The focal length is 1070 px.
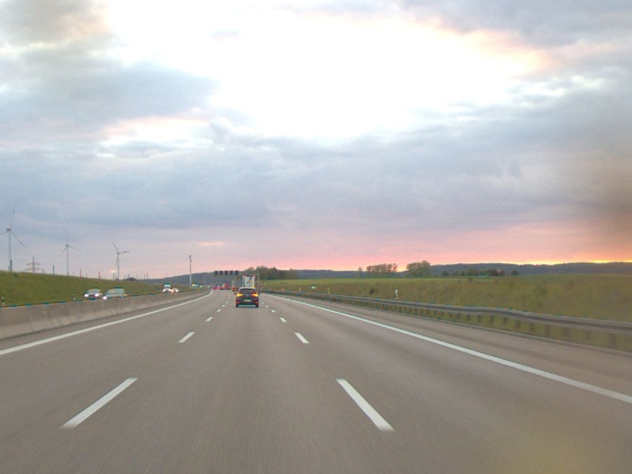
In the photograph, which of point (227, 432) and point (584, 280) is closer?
point (227, 432)

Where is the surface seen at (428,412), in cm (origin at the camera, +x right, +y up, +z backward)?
(141, -211, -1344)

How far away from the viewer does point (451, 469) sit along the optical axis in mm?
9172

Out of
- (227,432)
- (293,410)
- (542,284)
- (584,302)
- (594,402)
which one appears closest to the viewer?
(227,432)

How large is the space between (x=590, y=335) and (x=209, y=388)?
1583 centimetres

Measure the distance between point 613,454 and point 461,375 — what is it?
932cm

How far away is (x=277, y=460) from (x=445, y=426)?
123 inches

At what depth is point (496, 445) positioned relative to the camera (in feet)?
35.0

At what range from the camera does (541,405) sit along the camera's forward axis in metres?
14.4

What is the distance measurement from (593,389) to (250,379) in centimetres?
564

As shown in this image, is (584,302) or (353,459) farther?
(584,302)

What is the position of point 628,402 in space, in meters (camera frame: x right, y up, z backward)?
(4.30, -2.18, -14.77)

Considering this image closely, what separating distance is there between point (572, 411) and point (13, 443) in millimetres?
7093

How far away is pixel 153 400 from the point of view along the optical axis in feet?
48.0

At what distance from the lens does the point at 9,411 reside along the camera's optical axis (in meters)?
13.1

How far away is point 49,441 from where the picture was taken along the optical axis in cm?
1058

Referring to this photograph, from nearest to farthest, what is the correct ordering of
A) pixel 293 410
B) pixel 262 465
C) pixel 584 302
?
pixel 262 465
pixel 293 410
pixel 584 302

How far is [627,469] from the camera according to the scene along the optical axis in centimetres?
928

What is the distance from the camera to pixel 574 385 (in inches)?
689

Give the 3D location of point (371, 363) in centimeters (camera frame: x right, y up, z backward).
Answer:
(116, -251, -2226)

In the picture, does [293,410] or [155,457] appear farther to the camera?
[293,410]

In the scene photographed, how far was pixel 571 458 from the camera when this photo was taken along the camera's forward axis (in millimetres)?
9908

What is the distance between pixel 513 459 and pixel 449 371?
34.6 ft
